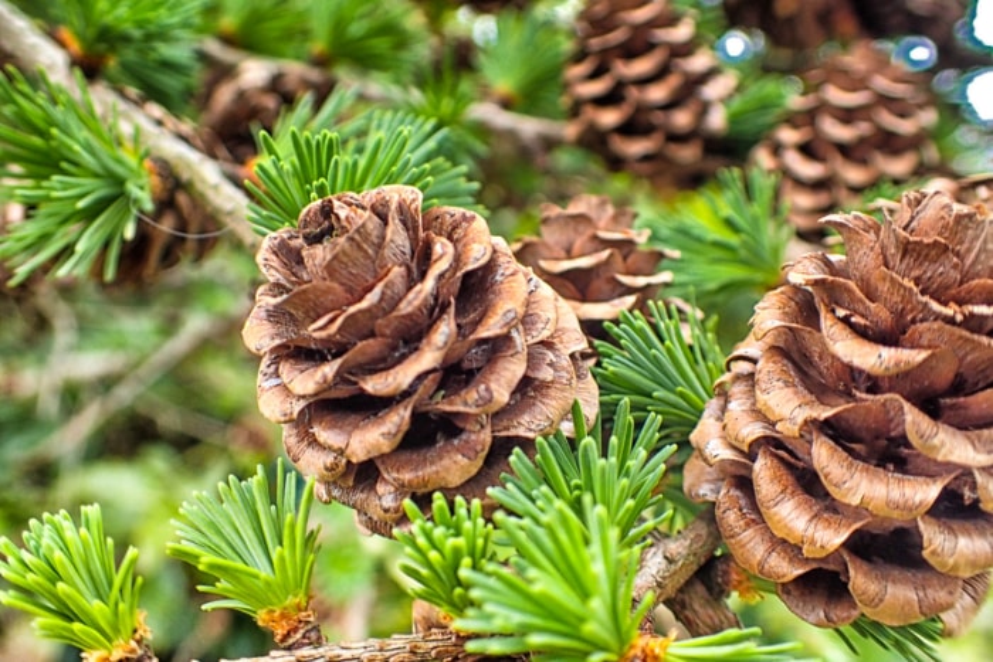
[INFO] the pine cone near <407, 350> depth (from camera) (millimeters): 93
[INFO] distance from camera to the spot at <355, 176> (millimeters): 106
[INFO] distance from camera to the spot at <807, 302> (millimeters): 97
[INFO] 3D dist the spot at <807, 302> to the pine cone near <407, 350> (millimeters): 35
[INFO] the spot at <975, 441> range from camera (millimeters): 87
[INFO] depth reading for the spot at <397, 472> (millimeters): 90
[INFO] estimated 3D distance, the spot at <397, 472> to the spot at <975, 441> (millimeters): 45
